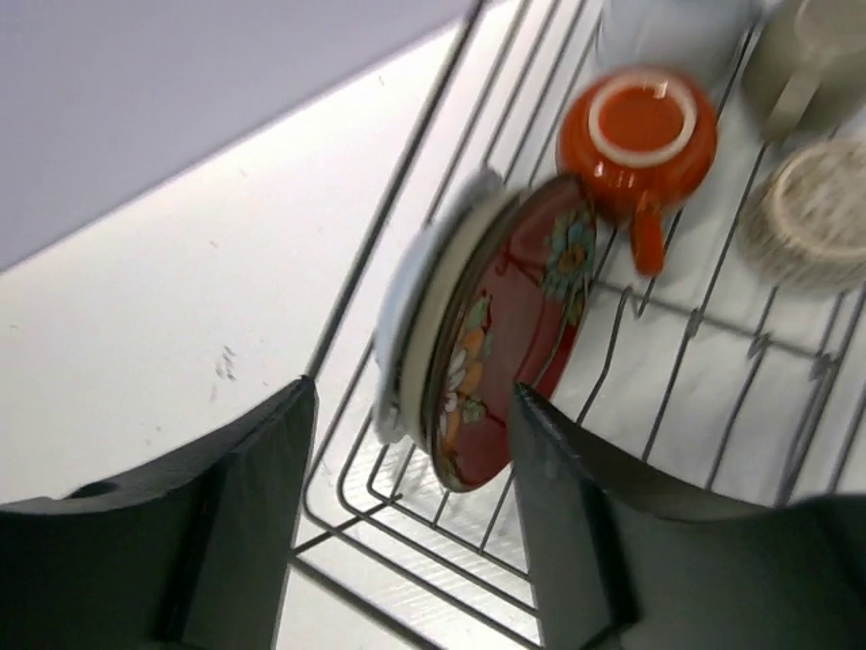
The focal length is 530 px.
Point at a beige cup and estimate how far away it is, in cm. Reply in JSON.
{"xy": [804, 75], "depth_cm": 26.0}
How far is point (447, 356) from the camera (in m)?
0.215
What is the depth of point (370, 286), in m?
0.377
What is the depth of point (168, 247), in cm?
43.2
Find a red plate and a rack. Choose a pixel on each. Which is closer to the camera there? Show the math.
Red plate: pixel (509, 332), depth ≈ 25.6 cm
Rack: pixel (708, 371), depth ≈ 30.7 cm
Compare the depths: 25.6 < 30.7
Closer to the camera: red plate
